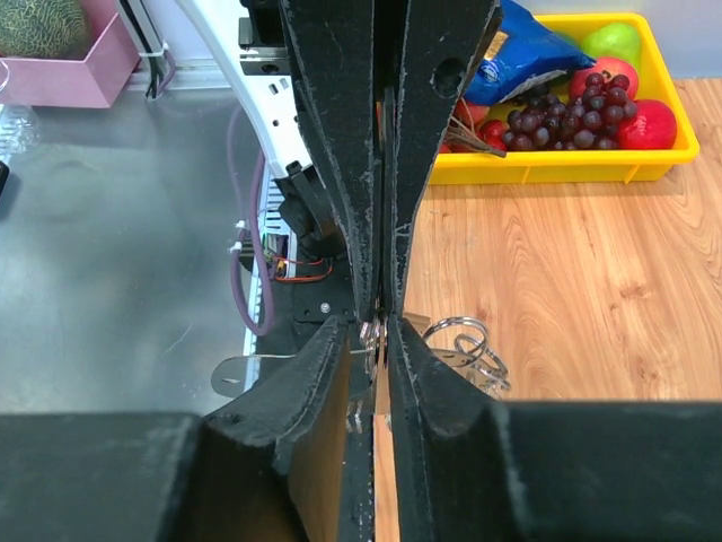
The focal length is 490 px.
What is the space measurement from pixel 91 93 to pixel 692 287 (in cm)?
76.4

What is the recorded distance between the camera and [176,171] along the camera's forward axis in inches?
24.22

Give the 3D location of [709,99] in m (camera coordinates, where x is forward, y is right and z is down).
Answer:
(0.636, 0.471, -0.231)

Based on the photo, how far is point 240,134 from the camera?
639mm

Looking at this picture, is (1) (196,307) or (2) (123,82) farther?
(2) (123,82)

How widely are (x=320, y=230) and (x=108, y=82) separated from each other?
428mm

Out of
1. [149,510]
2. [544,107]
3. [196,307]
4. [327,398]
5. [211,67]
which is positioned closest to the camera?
[149,510]

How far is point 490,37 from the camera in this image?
11.7cm

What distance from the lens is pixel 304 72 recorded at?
0.109 meters

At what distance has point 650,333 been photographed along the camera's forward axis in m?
0.493

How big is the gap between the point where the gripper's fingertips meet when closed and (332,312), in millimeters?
364

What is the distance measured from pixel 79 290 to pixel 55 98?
0.943 feet

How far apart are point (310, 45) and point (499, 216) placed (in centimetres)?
49.3

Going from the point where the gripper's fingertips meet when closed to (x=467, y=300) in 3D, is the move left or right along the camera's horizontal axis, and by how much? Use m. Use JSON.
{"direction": "right", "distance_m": 0.118}

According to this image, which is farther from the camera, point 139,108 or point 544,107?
point 139,108

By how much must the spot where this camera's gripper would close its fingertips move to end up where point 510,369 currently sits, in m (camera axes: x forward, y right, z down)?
(0.333, 0.153, 0.082)

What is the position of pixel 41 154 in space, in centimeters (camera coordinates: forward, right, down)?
(63.8, -42.0, -15.3)

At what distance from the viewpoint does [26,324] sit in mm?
526

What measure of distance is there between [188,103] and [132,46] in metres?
0.115

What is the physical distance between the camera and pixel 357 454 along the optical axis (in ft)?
1.480

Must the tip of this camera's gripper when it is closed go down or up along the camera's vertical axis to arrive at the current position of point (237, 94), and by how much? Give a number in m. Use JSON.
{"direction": "up", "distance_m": 0.166}

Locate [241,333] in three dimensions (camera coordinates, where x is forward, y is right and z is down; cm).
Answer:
(51.1, -12.4, 6.6)

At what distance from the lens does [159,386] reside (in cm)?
48.8

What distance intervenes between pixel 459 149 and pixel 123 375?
1.428ft

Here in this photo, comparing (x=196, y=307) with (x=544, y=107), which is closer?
(x=196, y=307)

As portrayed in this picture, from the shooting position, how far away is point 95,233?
1.893ft

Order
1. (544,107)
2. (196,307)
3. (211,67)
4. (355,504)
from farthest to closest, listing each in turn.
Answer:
(211,67) > (544,107) > (196,307) > (355,504)
